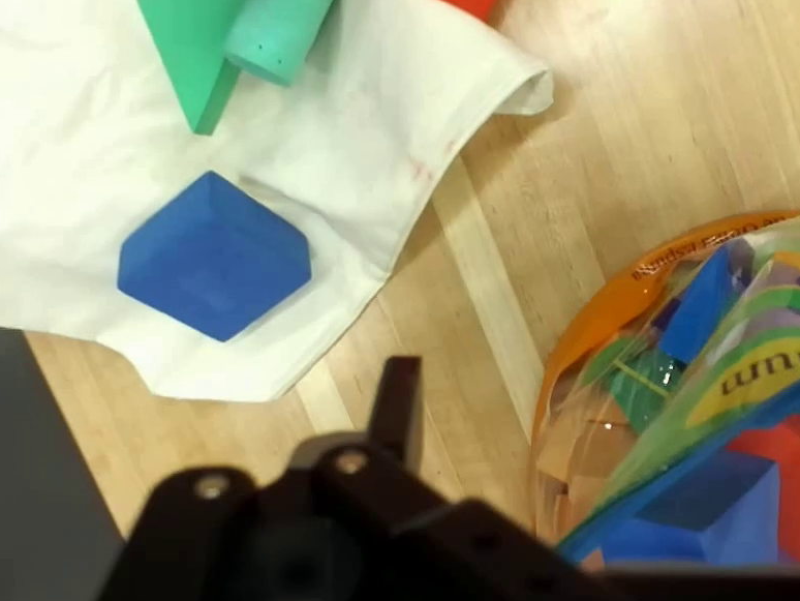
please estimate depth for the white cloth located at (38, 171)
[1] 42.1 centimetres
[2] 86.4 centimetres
1
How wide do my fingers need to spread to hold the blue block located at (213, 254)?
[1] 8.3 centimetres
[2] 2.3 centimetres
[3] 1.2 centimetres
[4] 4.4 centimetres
1
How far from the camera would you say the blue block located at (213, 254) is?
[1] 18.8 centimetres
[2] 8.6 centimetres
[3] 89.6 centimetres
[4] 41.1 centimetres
4
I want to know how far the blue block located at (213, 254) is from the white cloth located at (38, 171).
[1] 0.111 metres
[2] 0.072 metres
1
